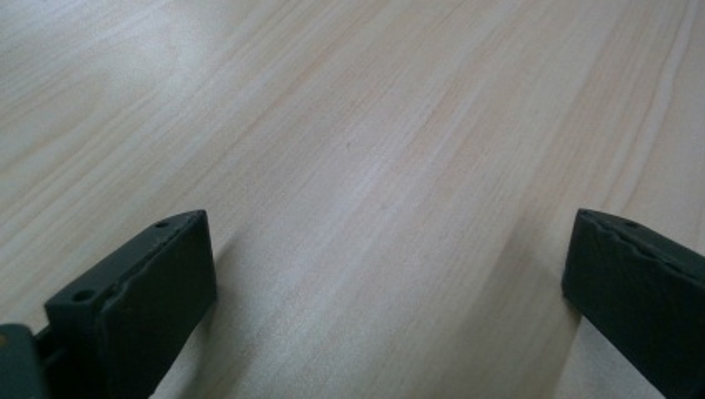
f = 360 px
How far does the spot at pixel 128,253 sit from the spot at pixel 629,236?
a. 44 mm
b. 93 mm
b
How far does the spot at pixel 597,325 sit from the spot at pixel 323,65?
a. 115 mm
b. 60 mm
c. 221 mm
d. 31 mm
a
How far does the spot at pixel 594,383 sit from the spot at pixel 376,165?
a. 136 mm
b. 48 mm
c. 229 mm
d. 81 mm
d
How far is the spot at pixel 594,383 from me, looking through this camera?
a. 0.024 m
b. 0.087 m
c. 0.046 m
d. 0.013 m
b
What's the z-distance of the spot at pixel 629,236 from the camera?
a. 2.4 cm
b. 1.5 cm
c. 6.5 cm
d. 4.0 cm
c
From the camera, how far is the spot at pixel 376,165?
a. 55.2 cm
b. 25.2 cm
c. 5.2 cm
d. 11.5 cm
d
